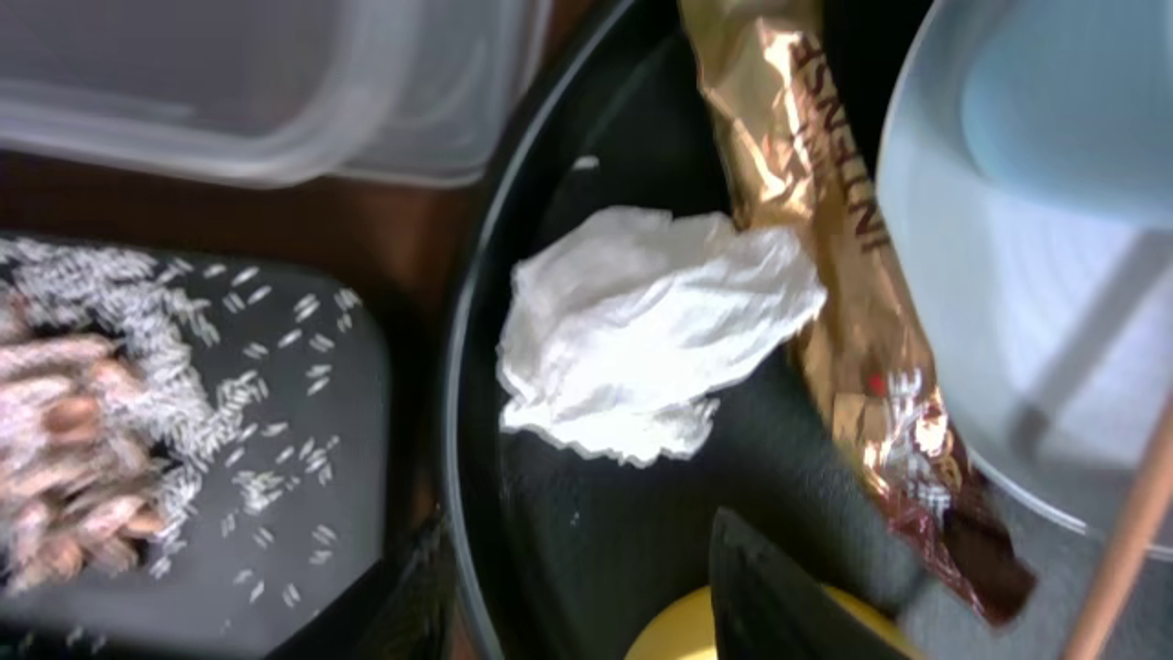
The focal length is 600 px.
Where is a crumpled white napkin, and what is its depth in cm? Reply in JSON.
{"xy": [651, 330], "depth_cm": 14.1}
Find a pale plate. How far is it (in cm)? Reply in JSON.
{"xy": [1047, 257], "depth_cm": 16.3}
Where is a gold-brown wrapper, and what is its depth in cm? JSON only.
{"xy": [860, 275], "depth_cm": 13.9}
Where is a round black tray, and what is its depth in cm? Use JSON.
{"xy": [552, 495], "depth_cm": 19.5}
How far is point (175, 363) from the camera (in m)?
0.20
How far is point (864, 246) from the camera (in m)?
0.14
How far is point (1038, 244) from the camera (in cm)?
16.3
